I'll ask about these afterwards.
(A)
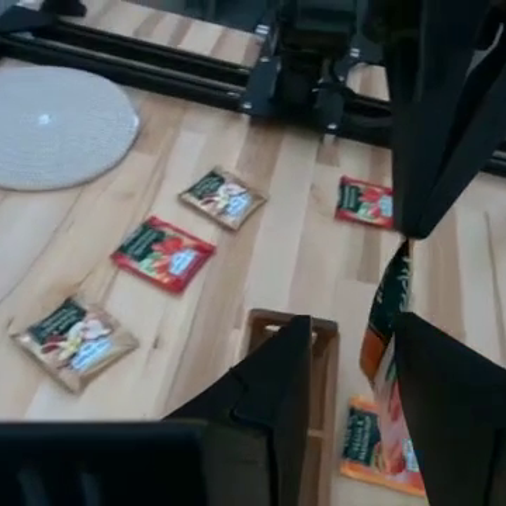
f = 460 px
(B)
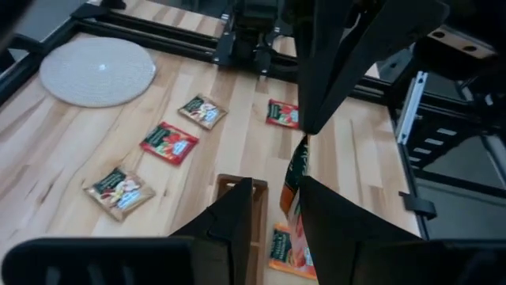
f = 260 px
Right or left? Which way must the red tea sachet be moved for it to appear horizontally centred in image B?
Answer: Right
